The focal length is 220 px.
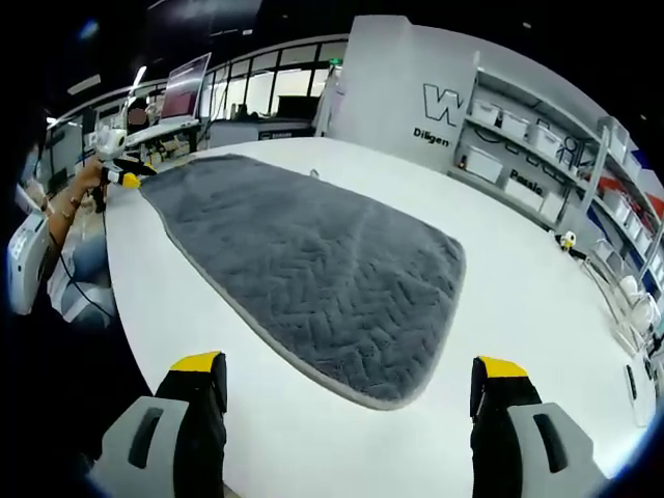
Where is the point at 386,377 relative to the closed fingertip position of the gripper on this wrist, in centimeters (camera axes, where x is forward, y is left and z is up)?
(2.0, -2.1, -3.4)

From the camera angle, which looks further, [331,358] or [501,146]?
[501,146]

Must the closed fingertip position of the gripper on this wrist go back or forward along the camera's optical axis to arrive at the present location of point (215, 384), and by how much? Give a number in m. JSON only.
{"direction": "back", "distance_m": 0.058}

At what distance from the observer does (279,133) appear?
2186 mm

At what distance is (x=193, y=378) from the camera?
6.5 centimetres

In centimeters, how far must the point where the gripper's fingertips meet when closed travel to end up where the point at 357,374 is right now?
3.7

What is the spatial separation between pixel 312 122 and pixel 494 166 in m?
2.211

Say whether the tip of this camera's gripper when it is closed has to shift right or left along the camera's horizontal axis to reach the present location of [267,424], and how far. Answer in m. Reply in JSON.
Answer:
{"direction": "left", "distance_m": 0.062}

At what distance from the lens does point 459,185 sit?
0.853 m

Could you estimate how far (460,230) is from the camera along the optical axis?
16.07 inches

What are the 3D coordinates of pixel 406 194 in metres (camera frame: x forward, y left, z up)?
(0.519, -0.154, 0.161)

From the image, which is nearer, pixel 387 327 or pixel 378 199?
pixel 387 327

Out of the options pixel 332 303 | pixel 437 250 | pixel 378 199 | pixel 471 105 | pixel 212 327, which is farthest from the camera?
pixel 471 105

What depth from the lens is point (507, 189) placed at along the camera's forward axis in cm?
167.8

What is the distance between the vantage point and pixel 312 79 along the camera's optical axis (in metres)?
2.956

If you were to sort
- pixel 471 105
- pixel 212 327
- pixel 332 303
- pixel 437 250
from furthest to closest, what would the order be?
pixel 471 105 → pixel 437 250 → pixel 332 303 → pixel 212 327

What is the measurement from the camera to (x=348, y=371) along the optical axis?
0.488 ft

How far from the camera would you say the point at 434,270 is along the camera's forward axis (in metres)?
0.265

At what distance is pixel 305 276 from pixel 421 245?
181mm

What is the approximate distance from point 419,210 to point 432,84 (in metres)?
2.593

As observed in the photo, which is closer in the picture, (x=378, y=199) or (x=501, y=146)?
(x=378, y=199)

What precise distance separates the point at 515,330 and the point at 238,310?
0.317 m

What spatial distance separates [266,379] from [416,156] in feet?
9.324

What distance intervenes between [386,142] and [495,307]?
2.771 m

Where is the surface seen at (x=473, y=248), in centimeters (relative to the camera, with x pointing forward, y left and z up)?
(35.7, -23.8, 2.0)

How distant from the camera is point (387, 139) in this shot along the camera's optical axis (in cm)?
247.7

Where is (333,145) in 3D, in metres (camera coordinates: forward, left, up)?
(0.973, 0.053, 0.553)
